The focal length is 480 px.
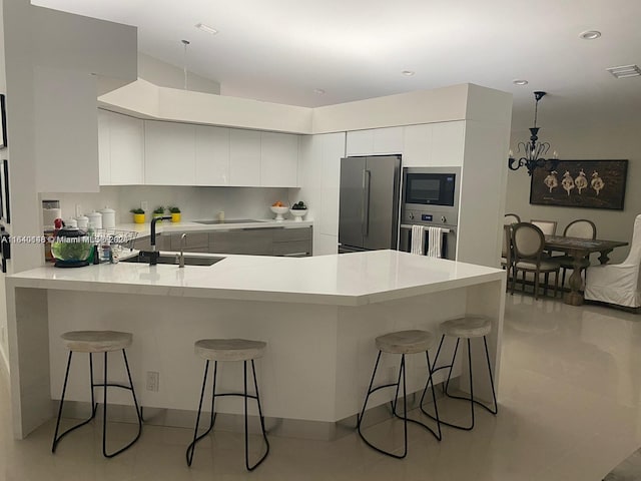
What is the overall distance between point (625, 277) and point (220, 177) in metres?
5.03

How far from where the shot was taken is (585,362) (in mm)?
4168

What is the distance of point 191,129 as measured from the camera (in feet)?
18.5

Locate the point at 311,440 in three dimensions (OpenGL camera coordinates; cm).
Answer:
(-5, -114, -278)

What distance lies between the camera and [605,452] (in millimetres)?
2748

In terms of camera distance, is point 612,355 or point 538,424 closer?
point 538,424

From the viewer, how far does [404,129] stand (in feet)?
16.7

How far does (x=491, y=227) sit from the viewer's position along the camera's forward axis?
4.95m

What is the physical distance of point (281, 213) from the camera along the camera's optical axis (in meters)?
6.52

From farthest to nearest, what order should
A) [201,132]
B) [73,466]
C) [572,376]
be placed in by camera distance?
[201,132]
[572,376]
[73,466]

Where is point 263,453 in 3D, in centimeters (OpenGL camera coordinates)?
(-31, -115, -262)

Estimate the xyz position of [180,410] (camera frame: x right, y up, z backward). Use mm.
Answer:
(-821, -998, -2850)

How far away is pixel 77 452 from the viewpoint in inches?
102

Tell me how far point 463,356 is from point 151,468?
2167 mm

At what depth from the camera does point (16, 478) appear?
2.35 metres

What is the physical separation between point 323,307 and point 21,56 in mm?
2216

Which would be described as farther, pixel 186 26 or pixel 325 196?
pixel 325 196

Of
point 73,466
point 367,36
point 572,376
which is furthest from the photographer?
point 367,36

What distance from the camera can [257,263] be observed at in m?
3.14

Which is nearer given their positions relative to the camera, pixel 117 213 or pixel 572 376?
pixel 572 376

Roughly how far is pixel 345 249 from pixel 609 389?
309 centimetres

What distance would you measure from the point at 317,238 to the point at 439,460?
13.1ft

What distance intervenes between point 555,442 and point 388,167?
3100mm
